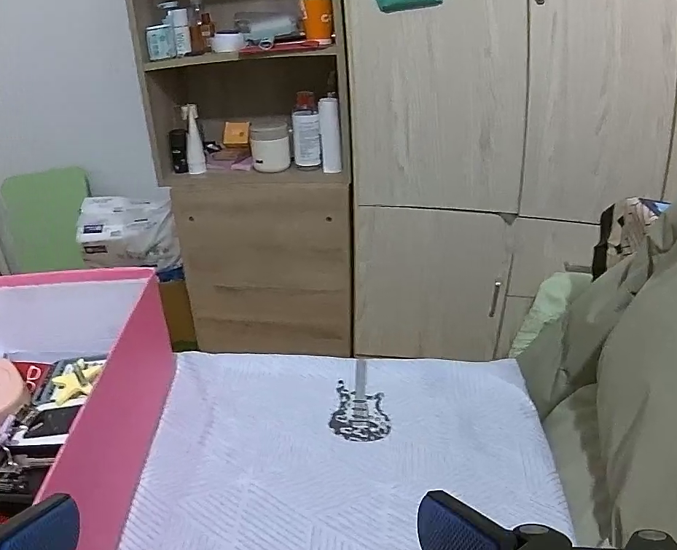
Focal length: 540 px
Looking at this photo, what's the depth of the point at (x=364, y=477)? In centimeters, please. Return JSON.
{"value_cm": 39.1}

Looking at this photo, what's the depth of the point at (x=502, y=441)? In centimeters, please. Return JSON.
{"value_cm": 42.5}

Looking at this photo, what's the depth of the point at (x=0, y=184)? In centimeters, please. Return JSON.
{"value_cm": 174.4}

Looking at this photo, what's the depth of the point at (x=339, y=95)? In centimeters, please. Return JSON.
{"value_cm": 122.3}

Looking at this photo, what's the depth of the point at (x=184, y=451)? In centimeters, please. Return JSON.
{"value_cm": 40.5}

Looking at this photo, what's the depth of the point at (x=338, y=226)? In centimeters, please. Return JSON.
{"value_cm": 135.3}

